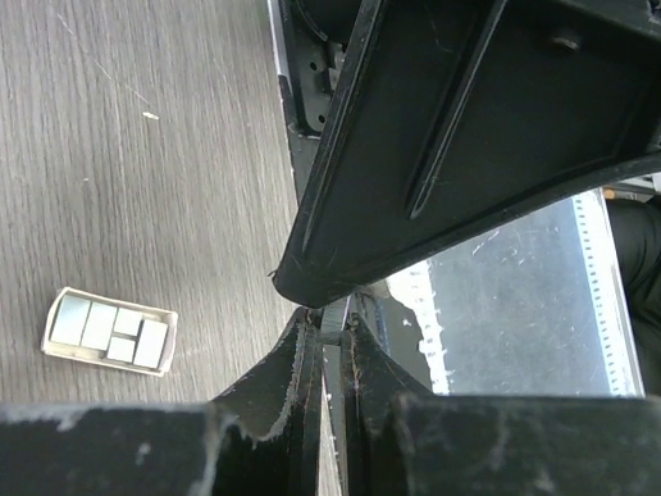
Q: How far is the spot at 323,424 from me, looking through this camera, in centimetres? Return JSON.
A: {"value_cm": 32.0}
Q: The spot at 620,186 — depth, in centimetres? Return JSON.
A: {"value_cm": 79.5}
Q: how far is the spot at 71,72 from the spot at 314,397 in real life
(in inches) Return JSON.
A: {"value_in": 9.5}
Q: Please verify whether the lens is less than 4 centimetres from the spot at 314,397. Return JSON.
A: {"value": false}
